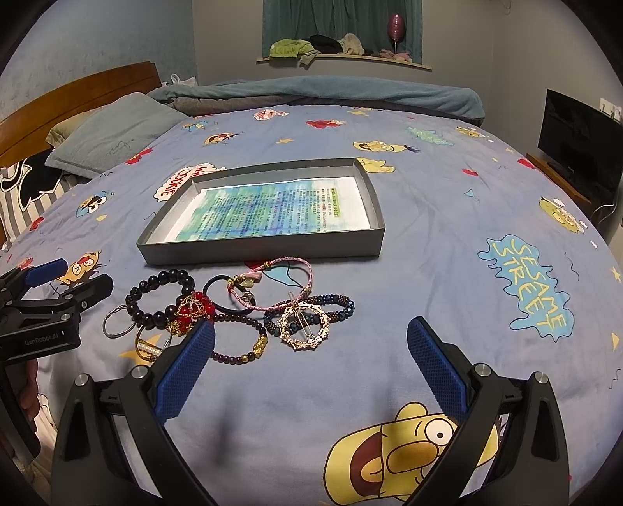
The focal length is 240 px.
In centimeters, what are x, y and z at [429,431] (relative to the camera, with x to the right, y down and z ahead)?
(8.4, 12.2, 11.6)

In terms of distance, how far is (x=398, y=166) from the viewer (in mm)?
418

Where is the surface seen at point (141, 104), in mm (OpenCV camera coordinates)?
(-850, -768, 816)

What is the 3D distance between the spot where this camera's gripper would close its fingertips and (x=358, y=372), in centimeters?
6.6

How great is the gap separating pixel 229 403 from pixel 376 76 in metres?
2.40

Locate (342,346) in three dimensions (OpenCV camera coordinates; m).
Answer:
(0.026, 0.070, 0.173)

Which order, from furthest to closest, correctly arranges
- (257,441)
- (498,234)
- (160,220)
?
1. (160,220)
2. (498,234)
3. (257,441)

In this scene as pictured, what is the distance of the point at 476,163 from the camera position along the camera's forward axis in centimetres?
44.7

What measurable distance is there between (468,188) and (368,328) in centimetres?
34.4

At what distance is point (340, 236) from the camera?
0.23 m

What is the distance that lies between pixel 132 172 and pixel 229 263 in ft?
1.81

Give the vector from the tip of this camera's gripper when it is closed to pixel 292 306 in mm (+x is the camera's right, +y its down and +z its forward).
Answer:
(-14, 5, 65)

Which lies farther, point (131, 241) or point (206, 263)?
point (131, 241)

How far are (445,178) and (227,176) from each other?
396 mm

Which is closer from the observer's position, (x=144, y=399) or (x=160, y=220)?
(x=144, y=399)

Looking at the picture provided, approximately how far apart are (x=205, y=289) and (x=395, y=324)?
18.4 cm

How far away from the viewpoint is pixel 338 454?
0.379 ft

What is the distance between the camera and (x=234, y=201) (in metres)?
0.36

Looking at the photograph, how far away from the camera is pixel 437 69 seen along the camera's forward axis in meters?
1.46

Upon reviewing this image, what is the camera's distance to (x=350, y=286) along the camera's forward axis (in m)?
0.22

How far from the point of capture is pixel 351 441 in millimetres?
122

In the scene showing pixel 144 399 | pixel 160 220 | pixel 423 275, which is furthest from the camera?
pixel 160 220

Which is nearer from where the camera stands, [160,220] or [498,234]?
[498,234]

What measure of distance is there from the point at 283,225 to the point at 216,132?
2.094 feet

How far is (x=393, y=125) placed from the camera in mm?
671

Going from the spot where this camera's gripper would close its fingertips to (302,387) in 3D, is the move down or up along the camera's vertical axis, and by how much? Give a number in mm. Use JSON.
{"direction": "down", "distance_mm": 57}

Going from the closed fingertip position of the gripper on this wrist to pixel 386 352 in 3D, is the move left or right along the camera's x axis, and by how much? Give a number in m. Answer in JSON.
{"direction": "right", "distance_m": 0.058}
